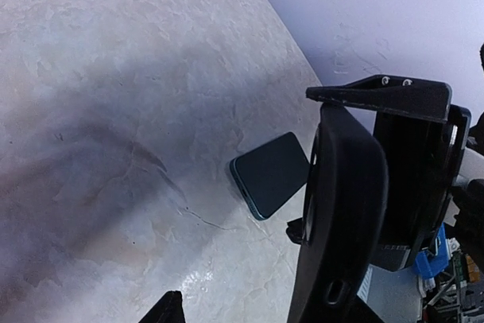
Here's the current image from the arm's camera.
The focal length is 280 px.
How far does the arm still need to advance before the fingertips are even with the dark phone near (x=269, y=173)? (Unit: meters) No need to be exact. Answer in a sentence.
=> The approach-axis offset between the TCP and the dark phone near (x=269, y=173) is 0.22 meters.
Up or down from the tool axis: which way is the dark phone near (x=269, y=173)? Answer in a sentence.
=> For pointing at the dark phone near (x=269, y=173), the required vertical shift in gripper coordinates is down.
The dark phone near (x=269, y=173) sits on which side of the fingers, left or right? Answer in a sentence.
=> To bring the tool in line with the dark phone near (x=269, y=173), nudge it right.
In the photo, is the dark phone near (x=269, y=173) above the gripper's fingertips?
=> Yes.
